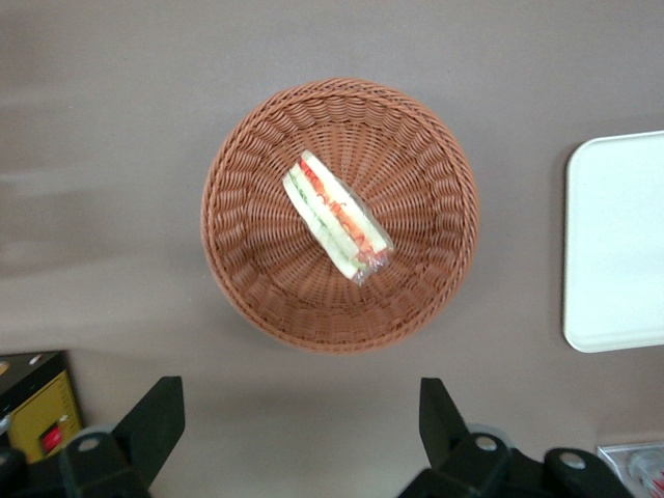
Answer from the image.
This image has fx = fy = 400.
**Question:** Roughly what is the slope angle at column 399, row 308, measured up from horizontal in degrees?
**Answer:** 60 degrees.

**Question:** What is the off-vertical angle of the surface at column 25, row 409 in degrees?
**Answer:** 3 degrees.

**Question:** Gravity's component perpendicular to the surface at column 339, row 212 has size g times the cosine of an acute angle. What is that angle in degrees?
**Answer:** 40 degrees.

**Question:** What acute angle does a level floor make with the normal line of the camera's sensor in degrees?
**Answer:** 77 degrees.

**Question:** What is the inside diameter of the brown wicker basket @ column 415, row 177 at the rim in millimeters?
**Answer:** 273 mm.

